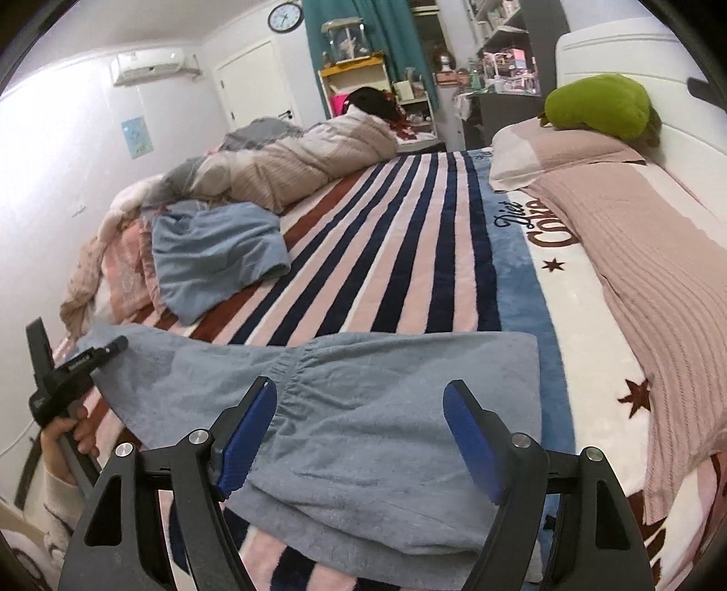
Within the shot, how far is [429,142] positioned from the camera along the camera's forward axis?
62.92 inches

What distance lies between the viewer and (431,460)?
7.22 inches

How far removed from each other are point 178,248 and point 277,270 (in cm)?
20.4

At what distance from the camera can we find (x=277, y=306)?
42.9 cm

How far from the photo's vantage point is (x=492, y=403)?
0.681 feet

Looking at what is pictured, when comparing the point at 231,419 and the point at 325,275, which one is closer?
the point at 231,419

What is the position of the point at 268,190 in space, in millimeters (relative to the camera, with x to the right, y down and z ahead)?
(-253, -345, 730)

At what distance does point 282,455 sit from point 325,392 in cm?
7.5

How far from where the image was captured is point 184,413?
0.283 metres

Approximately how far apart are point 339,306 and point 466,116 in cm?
162.1

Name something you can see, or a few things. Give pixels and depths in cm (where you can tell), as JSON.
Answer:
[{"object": "green plush toy", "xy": [600, 105]}, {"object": "light blue garment", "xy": [214, 255], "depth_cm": 45.5}, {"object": "grey-blue pants", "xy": [364, 409], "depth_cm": 22.2}, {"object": "white headboard", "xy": [636, 59]}, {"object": "striped blanket", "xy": [409, 255], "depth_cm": 45.9}]

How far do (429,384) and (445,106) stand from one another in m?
2.895

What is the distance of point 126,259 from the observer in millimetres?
547

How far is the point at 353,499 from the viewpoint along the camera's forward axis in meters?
0.166

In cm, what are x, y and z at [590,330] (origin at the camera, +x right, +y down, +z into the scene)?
(27.3, 2.4, 24.2)

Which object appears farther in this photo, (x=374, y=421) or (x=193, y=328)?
(x=193, y=328)

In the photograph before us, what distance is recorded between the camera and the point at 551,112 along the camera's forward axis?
50.4cm

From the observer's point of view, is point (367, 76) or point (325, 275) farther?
point (367, 76)
